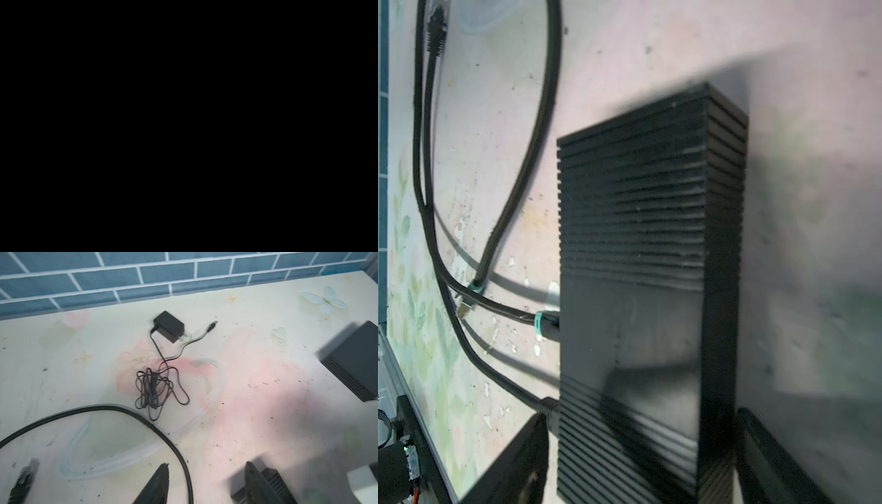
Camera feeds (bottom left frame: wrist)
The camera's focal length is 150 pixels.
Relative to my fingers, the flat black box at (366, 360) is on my right.
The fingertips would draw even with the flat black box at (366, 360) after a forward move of 21 centimetres.
